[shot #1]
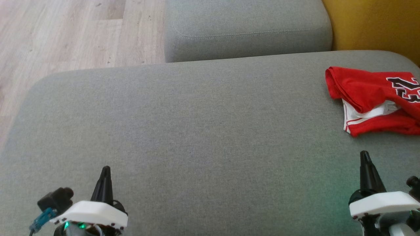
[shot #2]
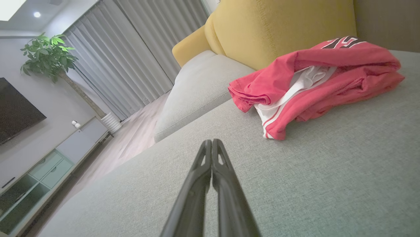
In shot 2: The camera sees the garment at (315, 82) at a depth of 23.4cm.
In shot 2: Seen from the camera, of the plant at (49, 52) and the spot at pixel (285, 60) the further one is the plant at (49, 52).
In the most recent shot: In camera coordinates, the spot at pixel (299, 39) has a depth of 51.2cm.
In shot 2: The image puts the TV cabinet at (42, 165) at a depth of 178.2cm.
